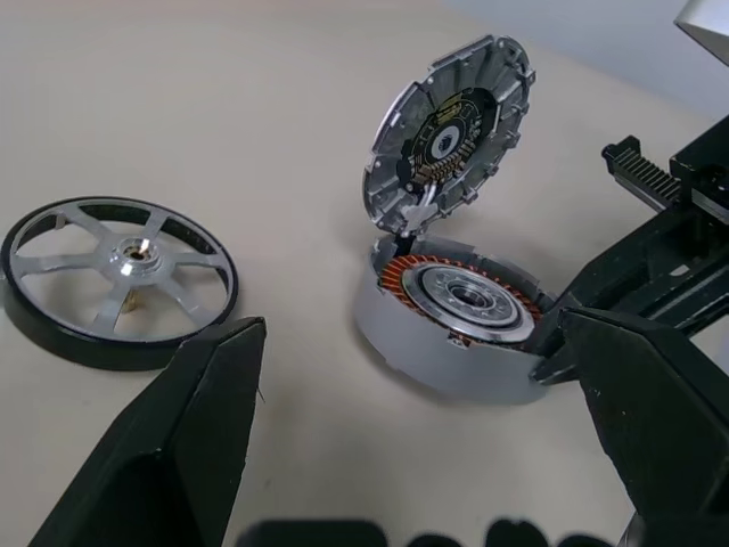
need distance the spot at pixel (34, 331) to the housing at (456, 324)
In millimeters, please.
Estimated: 145 mm.
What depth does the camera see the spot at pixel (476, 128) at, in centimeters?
18.8 cm from the camera.
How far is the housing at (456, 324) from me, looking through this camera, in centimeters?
17.1 cm, roughly.
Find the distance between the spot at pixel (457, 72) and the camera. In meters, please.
About 0.158 m.
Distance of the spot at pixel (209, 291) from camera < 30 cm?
Yes.
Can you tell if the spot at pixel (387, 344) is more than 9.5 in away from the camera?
No.
